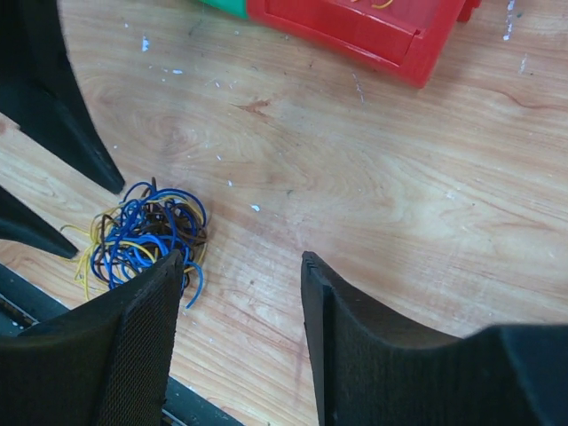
(1) gap between jaw tips and the red plastic bin near (393, 35) in centimetres?
Solution: 14.3
